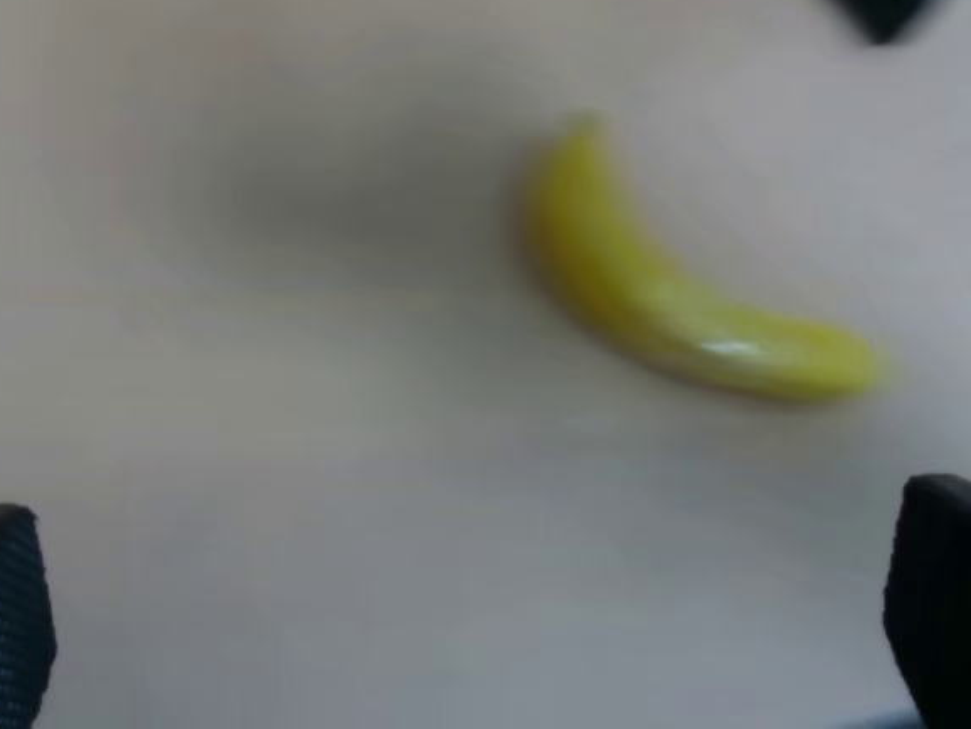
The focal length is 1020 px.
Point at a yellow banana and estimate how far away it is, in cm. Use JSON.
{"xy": [610, 273], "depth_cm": 38.9}
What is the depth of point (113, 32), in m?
0.370
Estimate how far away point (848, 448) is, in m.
0.440
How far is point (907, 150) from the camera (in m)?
0.491
